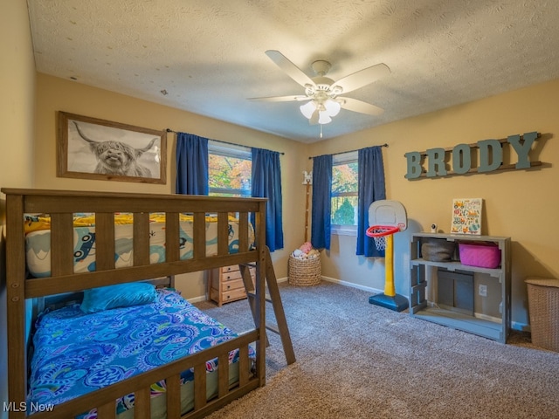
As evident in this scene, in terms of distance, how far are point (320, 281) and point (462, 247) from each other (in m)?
2.20

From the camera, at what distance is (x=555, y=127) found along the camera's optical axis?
2.37 metres

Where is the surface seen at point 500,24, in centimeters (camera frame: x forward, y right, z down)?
(165, 141, -119)

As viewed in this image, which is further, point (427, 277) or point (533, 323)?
point (427, 277)

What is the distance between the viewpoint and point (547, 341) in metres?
2.20

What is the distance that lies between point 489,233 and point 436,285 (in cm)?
84

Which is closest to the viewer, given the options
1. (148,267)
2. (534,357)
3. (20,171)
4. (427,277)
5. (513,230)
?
(148,267)

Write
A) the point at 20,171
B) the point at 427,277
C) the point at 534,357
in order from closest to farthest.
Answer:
the point at 20,171 < the point at 534,357 < the point at 427,277

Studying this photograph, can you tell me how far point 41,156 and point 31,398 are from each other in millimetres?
2110

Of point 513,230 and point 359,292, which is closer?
point 513,230

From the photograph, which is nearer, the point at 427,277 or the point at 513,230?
the point at 513,230

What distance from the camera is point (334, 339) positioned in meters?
2.39

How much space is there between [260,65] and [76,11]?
48.9 inches

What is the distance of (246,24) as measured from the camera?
168 centimetres

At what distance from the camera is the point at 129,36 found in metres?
1.82

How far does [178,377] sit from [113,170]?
223 cm

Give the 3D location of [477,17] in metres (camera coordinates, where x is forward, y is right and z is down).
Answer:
(1.59, 1.23, -1.19)

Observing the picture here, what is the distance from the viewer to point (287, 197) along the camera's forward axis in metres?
4.42

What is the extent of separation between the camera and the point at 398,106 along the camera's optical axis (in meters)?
2.98

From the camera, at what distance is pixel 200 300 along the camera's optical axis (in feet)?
11.1

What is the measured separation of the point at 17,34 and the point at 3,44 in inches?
15.2

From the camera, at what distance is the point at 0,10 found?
978 mm

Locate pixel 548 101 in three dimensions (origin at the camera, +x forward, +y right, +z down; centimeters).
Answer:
(240, 252, -101)
